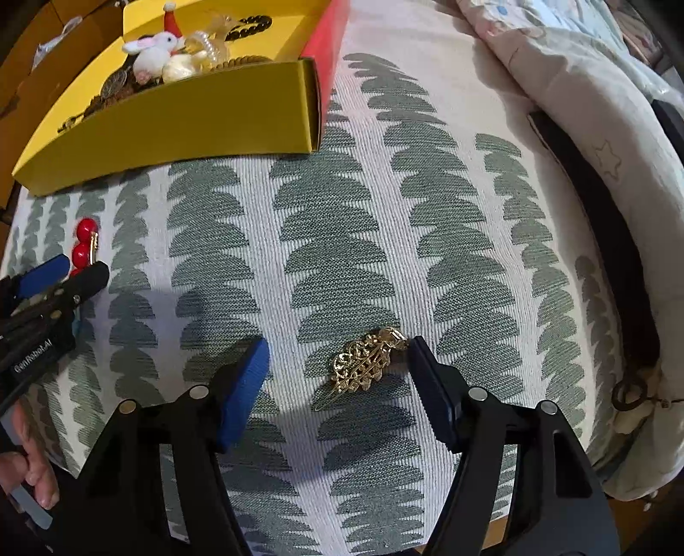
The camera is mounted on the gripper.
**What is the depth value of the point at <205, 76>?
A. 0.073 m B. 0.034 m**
A

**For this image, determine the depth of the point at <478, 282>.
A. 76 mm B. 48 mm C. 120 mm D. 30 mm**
C

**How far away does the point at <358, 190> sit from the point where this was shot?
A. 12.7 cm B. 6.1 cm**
A

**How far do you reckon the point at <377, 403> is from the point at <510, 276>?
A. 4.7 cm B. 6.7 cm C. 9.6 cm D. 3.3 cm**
C

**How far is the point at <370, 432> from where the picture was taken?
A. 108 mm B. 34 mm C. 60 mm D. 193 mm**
A

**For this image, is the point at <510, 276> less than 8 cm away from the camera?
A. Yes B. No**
B

